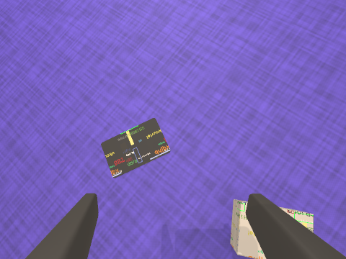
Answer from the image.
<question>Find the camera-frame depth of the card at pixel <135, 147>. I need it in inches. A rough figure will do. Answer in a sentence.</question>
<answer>From the viewpoint of this photo, the card at pixel <135, 147> is 11 inches away.</answer>
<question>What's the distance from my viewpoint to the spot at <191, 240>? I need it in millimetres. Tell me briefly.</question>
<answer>The spot at <191, 240> is at a depth of 258 millimetres.</answer>
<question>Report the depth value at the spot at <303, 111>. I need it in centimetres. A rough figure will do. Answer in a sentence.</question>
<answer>The distance from the camera to the spot at <303, 111> is 28 centimetres.</answer>
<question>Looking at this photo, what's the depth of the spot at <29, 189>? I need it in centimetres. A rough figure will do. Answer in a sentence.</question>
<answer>The spot at <29, 189> has a depth from the camera of 29 centimetres.</answer>
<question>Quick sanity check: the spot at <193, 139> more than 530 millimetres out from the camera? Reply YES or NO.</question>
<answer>NO</answer>
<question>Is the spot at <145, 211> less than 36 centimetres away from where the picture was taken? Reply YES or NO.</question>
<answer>YES</answer>
